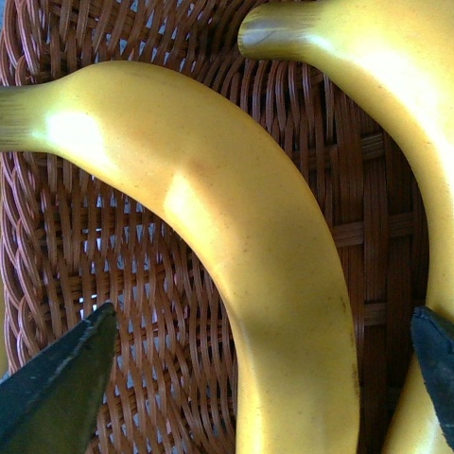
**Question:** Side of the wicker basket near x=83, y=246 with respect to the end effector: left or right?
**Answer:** Left.

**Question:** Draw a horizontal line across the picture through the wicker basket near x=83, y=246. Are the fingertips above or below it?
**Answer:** Below.

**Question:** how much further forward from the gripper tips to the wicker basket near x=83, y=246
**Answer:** Around 1.5 inches.

